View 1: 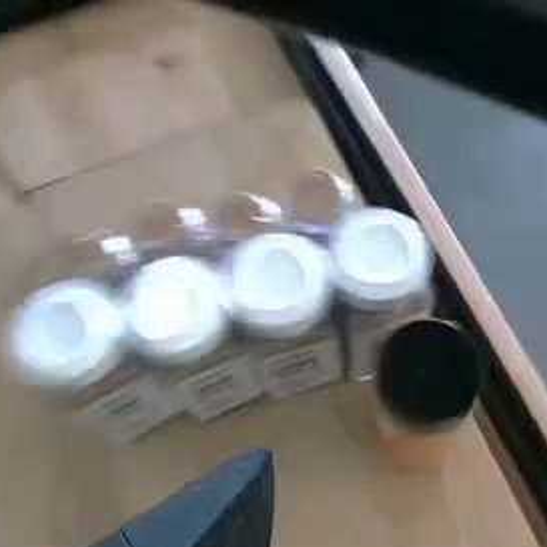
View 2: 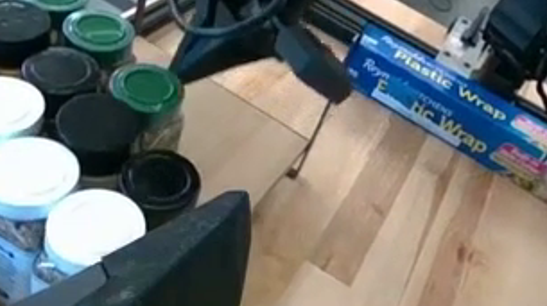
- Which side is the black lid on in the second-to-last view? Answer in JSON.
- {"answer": "right"}
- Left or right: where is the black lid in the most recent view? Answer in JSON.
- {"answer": "left"}
